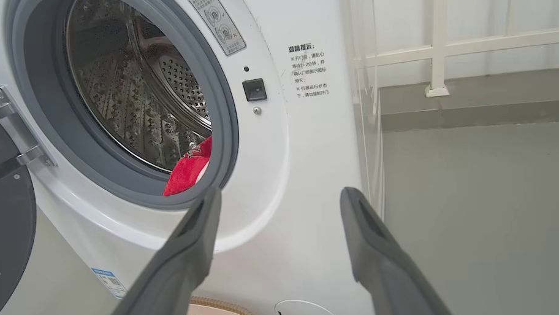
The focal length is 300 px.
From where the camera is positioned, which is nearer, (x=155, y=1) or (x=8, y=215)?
(x=155, y=1)

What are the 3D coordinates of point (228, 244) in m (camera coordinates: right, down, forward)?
(-0.070, 0.119, 0.419)

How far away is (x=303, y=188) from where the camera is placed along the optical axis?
31.8 cm

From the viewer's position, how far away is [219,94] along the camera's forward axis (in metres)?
0.299

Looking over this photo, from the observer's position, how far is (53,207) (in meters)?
0.503

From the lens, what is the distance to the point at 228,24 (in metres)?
0.258

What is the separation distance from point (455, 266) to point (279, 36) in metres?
0.543

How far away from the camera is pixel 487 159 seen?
0.768 metres

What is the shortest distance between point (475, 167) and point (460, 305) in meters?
0.383

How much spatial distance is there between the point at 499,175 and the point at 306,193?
630mm

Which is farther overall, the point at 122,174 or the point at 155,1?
the point at 122,174

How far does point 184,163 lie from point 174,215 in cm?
8.3

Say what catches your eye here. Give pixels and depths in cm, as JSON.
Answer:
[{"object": "white railing", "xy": [492, 40], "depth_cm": 82.7}]

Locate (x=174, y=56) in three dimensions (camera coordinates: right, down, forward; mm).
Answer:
(-223, -215, 624)

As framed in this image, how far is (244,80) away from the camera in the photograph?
0.938 feet

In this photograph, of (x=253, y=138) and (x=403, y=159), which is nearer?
(x=253, y=138)

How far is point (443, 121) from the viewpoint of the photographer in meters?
0.894

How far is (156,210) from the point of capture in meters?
0.454
